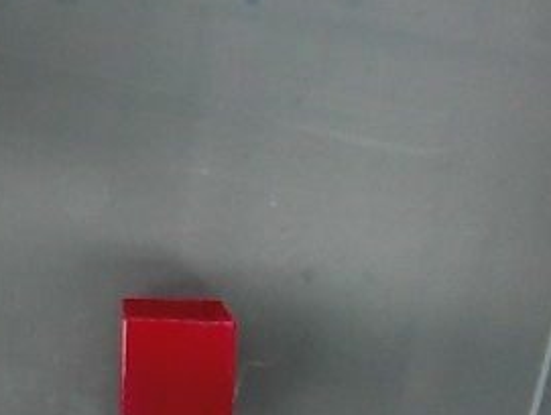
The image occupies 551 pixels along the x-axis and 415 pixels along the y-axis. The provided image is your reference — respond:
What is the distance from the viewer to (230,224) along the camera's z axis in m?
0.30

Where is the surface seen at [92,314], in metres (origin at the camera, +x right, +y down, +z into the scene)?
(-0.058, 0.034, 0.296)

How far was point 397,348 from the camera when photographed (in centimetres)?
31.5

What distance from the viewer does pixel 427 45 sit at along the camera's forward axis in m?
0.31

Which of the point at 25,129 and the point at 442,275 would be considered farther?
the point at 442,275

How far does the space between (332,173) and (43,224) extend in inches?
3.67

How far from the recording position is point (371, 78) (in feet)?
1.00

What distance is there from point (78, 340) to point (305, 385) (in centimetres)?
7.6

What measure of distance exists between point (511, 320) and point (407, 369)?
0.04m

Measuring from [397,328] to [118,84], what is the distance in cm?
12.0

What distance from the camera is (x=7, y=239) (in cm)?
28.9

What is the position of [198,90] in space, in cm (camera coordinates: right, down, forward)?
(-2.4, -3.7, 29.6)

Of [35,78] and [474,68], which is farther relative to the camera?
[474,68]

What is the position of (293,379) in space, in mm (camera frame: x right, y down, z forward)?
(6, 56, 310)

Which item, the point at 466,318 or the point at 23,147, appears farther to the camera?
the point at 466,318

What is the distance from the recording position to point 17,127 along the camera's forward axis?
286 millimetres

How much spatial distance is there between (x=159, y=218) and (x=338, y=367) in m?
0.08

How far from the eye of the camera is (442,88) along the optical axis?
31.0cm

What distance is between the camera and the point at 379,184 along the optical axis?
30.9 centimetres

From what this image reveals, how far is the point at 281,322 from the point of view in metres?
0.31

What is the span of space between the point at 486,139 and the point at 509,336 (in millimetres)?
65
